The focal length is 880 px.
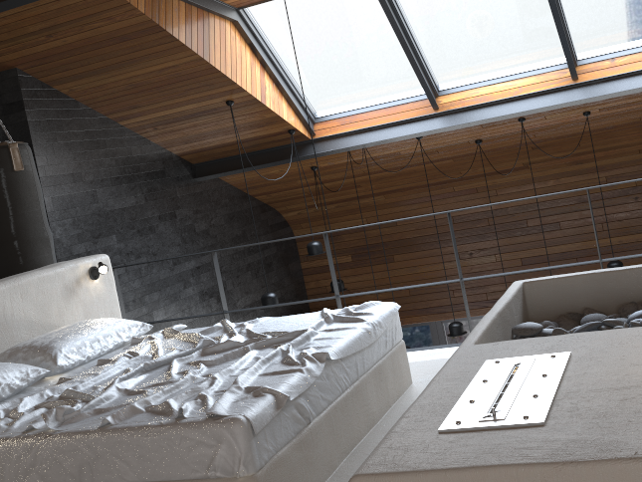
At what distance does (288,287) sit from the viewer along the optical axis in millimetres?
11064

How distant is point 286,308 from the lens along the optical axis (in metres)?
10.9

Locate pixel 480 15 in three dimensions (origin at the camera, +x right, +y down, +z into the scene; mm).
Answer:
(1389, -1966, 7593)

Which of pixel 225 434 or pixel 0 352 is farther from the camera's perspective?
pixel 0 352

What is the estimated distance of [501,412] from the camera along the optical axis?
100 inches

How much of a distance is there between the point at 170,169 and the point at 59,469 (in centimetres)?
598

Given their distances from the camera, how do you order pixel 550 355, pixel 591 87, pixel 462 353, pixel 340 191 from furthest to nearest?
pixel 340 191 > pixel 591 87 > pixel 462 353 > pixel 550 355

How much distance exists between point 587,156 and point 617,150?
32 centimetres

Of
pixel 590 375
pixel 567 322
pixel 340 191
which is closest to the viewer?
pixel 590 375

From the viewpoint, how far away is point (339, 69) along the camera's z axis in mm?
8323

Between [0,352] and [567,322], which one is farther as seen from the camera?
[0,352]

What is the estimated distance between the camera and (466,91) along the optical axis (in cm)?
828

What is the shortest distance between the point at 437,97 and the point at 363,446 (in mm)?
5277

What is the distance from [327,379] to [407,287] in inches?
107

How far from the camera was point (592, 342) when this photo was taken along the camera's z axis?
3.14 metres

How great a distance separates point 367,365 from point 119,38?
3.81m

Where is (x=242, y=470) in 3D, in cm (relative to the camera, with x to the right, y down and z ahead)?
(-25, 74, 291)

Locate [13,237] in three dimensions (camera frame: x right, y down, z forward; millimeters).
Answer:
(-2065, -26, 5965)

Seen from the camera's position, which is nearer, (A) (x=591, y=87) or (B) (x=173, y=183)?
(A) (x=591, y=87)

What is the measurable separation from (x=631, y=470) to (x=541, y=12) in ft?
20.0

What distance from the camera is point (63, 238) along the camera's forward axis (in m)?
7.29

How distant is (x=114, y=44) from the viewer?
6751 mm

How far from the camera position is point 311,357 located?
3531mm
